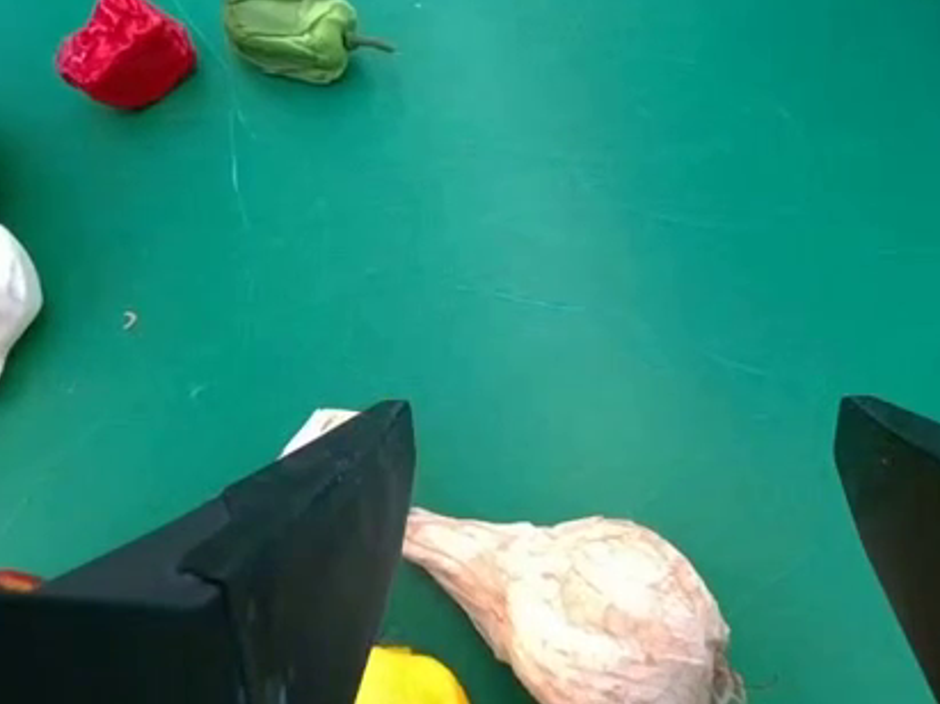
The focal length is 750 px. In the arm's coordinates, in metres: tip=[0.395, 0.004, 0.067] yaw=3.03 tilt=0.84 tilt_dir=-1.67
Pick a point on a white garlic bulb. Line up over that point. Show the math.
White garlic bulb: at (584, 600)
Spot straight below the gripper: (605, 510)
Gap right in the image ≈ -0.005 m
Gap up in the image ≈ -0.017 m
Image right, in the arm's axes = (cos(yaw), sin(yaw)) = (cos(3.03), sin(3.03)) = (-0.994, 0.111)
Image up, in the arm's axes = (-sin(yaw), cos(yaw)) = (-0.111, -0.994)
Move = gap right × image right + gap up × image up = -0.005 × (-0.994, 0.111) + (-0.017) × (-0.111, -0.994) = (0.007, 0.016) m
New position = tip + move = (0.395, 0.004) + (0.007, 0.016) = (0.402, 0.020) m
Length of the move = √(0.007² + 0.016²) = 0.017 m
Lined up already (within 0.02 m)? 0.017 < 0.02, so yes
